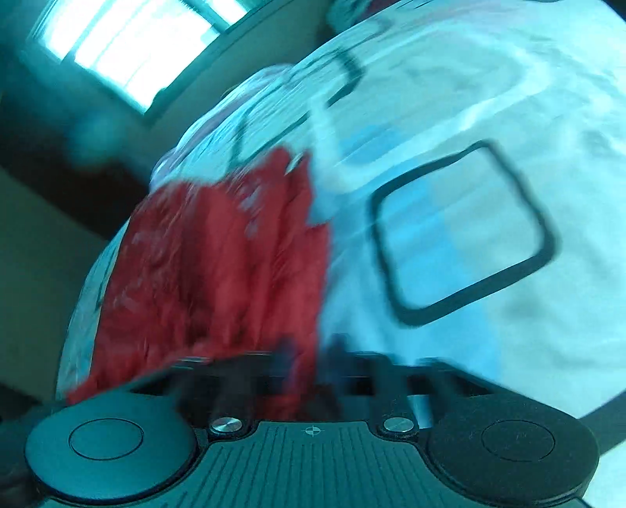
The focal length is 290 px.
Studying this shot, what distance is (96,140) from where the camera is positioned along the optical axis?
1418mm

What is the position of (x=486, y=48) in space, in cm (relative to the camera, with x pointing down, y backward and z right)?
(-26.6, -22.8, 20.2)

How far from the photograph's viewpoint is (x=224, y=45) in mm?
1353

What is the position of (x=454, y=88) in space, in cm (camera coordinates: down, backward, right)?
(-18.6, -23.1, 14.0)

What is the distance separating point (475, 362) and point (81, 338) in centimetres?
100.2

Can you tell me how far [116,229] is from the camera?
214.6cm

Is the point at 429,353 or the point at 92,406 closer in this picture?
the point at 92,406

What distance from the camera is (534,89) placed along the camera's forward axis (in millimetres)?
172

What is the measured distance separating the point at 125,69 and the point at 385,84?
207.3 cm

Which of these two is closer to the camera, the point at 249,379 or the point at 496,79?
the point at 249,379

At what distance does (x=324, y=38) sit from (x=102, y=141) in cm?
160.6

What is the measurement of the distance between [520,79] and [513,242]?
0.614ft

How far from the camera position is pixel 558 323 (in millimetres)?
115

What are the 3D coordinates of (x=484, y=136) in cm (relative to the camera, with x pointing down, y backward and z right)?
(-10.8, -19.0, 13.5)

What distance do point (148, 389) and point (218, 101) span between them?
2011 mm

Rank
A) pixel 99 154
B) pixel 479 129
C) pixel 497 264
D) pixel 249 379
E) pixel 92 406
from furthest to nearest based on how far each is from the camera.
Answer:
pixel 99 154 > pixel 479 129 > pixel 497 264 > pixel 249 379 > pixel 92 406

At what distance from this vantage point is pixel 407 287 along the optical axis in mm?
183

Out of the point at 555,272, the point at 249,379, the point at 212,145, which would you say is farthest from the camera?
the point at 212,145

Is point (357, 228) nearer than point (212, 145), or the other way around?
point (357, 228)

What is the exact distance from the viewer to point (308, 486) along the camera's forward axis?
4.1 cm

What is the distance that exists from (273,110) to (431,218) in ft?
1.370

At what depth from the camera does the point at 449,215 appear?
0.609 feet

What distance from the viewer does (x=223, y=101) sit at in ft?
2.931
